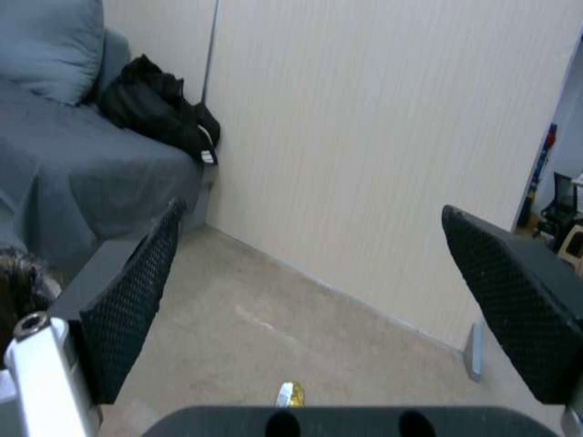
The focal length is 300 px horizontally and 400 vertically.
how far is the spot at (x=196, y=224) from the spot at (x=22, y=53) in real life
A rough figure will do. Reply in plain English.
About 83 centimetres.
In this photo, does the spot at (x=364, y=323) lie less than 90 centimetres from the point the shot was taken from?
no
Who's closer to the camera, the spot at (x=226, y=122) or the spot at (x=452, y=117)? Reply in plain English.
the spot at (x=452, y=117)
Distance from the spot at (x=452, y=117) to the spot at (x=364, y=323)? A rough figure will do. Reply in plain English.
It's about 65 centimetres.
How far back from the lens is the spot at (x=196, y=224)? A rough figure will do. Reply in plain English.
Looks like 136 centimetres.
70 centimetres — is the spot at (x=219, y=233) closer than that to the camera?
no
The spot at (x=483, y=125) is how far from the camera? A rough figure will do. Reply in plain English.
That's 105 centimetres.
Let me know the depth of the spot at (x=22, y=53). A rough figure will do. Reply in plain English.
About 116 centimetres from the camera.
